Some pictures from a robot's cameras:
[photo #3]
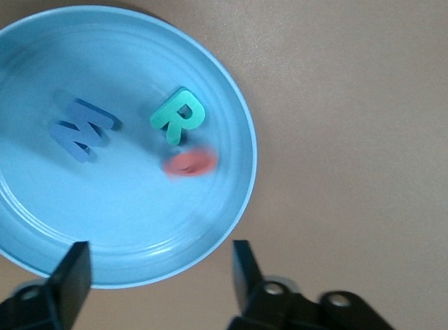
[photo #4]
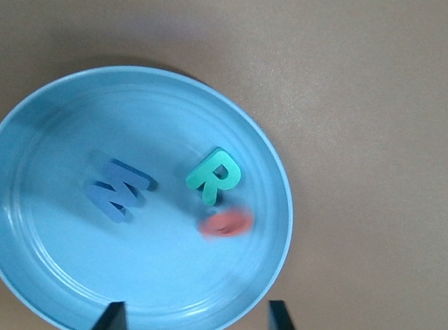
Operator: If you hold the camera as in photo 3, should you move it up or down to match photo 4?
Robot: Up
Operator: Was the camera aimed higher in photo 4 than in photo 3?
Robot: Yes
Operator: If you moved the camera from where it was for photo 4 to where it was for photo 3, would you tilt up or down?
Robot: Down
